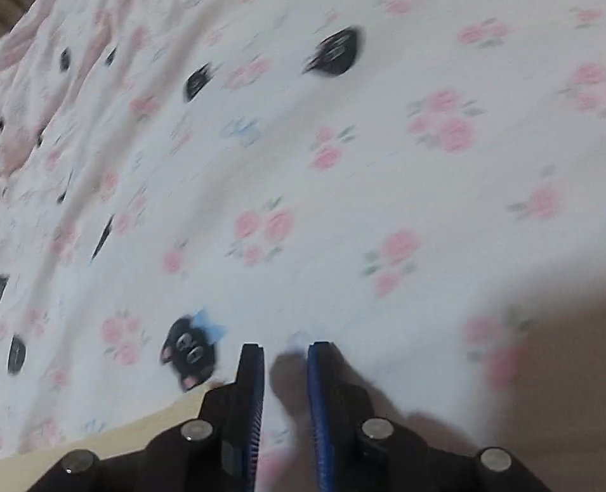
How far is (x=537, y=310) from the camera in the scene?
3.47 inches

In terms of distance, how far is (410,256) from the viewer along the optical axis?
11.6cm

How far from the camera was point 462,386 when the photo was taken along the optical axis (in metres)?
0.091

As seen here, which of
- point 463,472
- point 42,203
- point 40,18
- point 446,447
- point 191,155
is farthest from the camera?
point 40,18

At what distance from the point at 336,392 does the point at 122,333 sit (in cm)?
12.6

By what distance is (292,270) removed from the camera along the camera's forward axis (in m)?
0.139

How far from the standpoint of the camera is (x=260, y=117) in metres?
0.181

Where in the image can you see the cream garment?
(32, 473)

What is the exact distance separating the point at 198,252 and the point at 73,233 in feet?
0.473

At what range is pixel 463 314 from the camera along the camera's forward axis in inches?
3.92

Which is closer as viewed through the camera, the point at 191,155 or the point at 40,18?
the point at 191,155

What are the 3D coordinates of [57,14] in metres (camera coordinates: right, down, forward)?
(-0.366, -0.356, 0.429)

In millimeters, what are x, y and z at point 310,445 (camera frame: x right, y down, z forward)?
(3, 60, 107)

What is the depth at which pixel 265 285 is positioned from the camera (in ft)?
0.468

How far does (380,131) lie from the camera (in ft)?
0.469

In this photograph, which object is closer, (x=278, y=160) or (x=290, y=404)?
(x=290, y=404)

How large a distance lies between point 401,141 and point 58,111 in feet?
1.721

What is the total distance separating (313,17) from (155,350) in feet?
0.643
